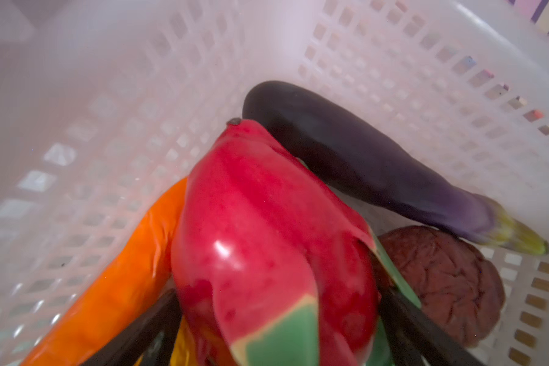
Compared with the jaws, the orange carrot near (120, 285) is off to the left.
